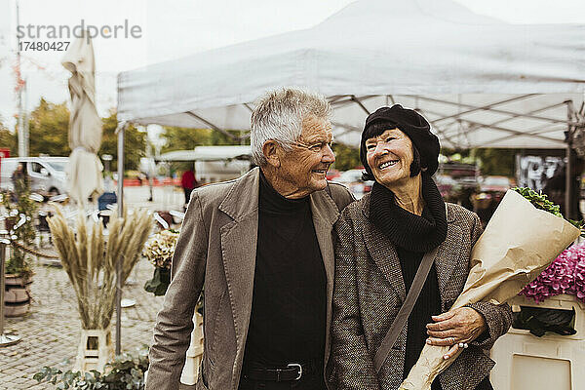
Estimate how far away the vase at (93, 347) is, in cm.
397.7
